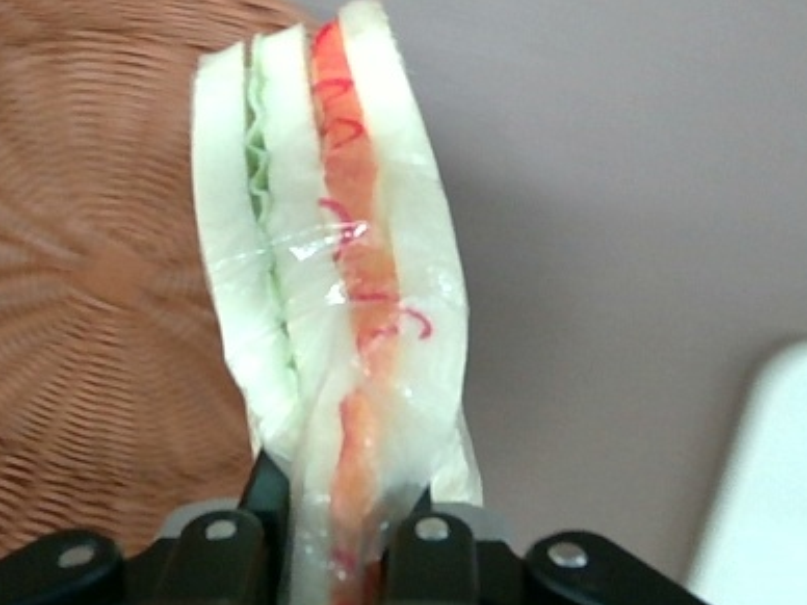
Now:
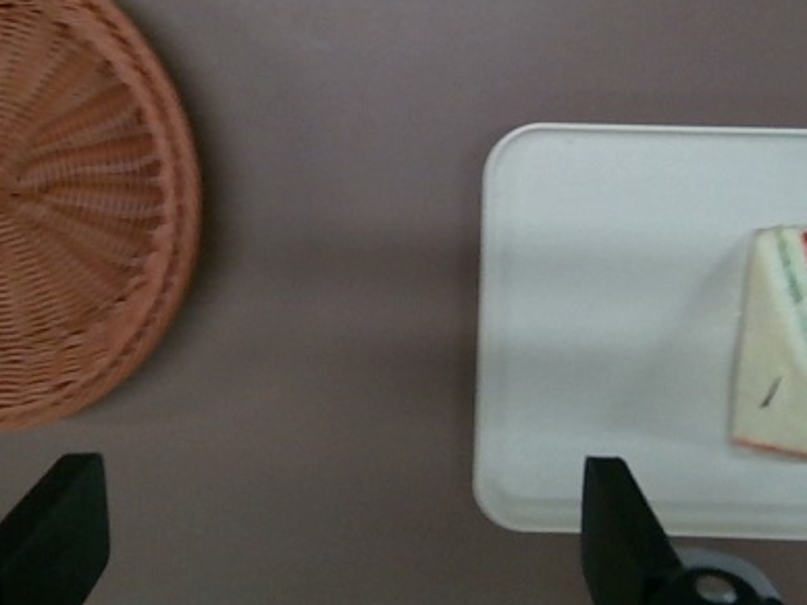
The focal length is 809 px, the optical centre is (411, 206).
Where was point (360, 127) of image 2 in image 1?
[619, 303]
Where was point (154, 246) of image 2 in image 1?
hidden
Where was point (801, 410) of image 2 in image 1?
out of view
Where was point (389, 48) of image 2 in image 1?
[684, 216]
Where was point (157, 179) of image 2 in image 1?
hidden
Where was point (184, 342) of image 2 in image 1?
hidden
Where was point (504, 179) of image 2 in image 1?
[777, 403]
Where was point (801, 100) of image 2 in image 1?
out of view
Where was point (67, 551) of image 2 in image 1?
on the gripper
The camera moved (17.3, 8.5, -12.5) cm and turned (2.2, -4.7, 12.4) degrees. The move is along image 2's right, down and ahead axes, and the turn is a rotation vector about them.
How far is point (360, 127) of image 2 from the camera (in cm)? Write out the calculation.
Same point in image 1: (619, 303)
Lens distortion: small
With the camera's turn undone = (619, 303) rotated by (-2.2, 4.7, -12.4) degrees = (712, 282)
Parallax in x = 712 - 360 = 352 px
Pixels from centre = 712 - 411 = 301 px
Depth = (focal length * move right - pixels from centre * move ahead) / parallax = (809 * 17.3 - 301 * (-12.5)) / 352 = (13995.7 - (-3762.5)) / 352 = 17758.2 / 352 = 50.4 cm
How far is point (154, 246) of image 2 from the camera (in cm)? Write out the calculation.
Same point in image 1: hidden, so can't triangulate
Estimated depth ~ 49.8 cm
